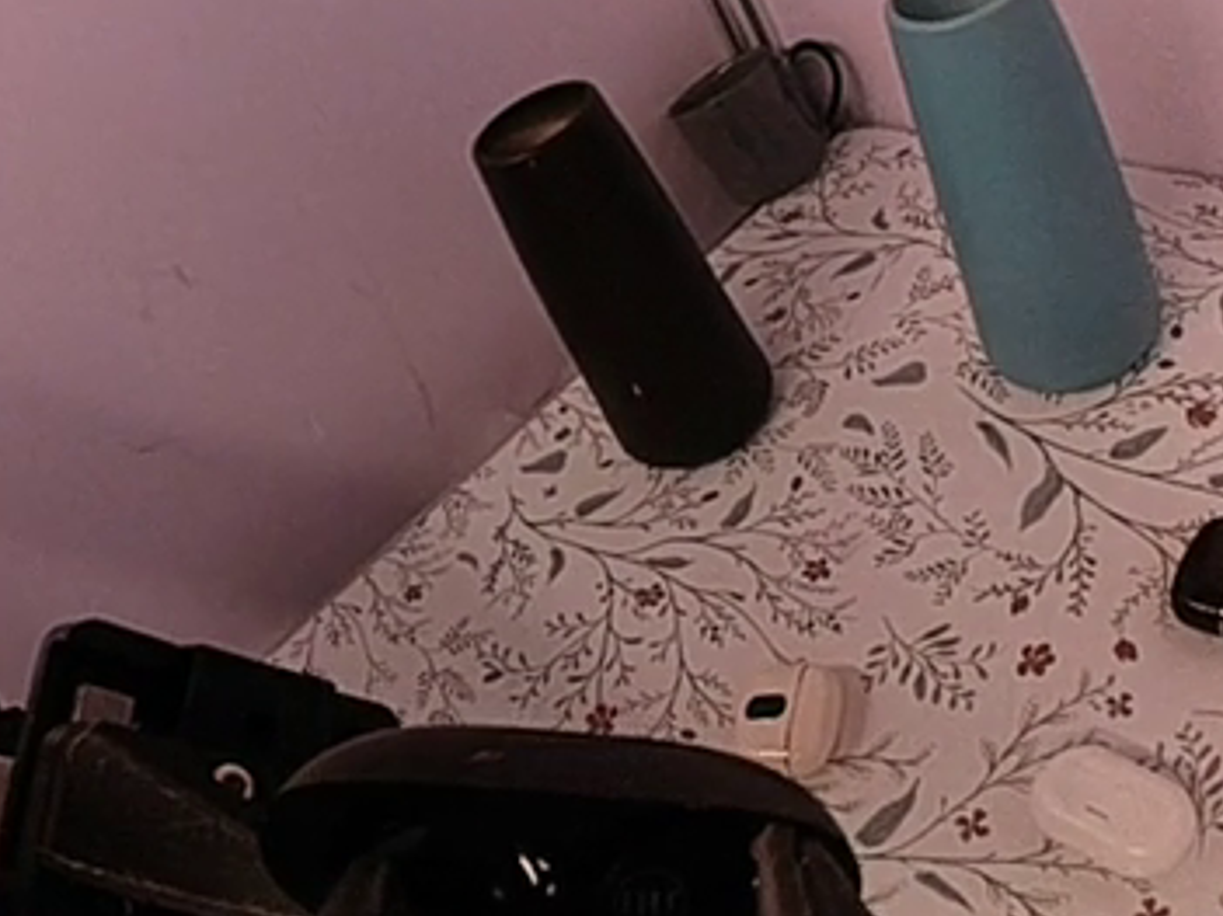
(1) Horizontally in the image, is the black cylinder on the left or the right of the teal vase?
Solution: Left
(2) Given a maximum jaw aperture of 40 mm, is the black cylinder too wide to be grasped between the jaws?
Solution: Yes
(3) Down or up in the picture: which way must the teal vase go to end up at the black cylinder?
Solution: Down
